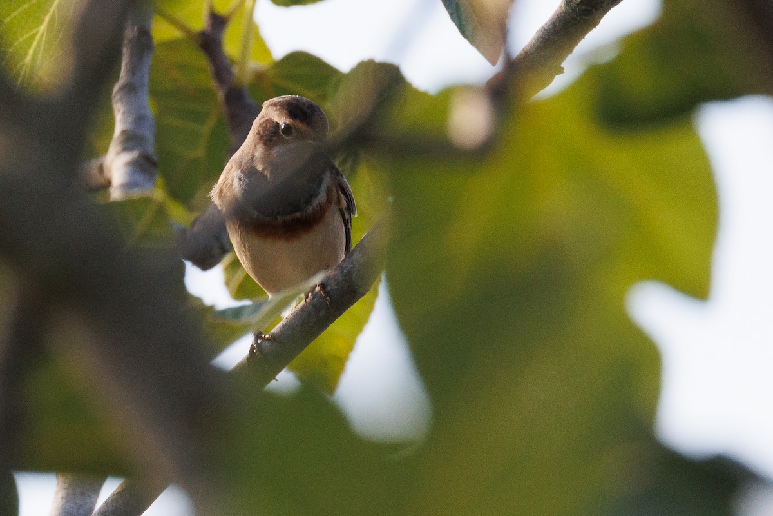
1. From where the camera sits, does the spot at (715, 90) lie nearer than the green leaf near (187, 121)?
Yes.
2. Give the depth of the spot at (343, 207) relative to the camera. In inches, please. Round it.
About 24 in.
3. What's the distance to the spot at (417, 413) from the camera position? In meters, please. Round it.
About 0.25 m.
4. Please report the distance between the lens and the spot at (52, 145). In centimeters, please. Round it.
About 25 cm.
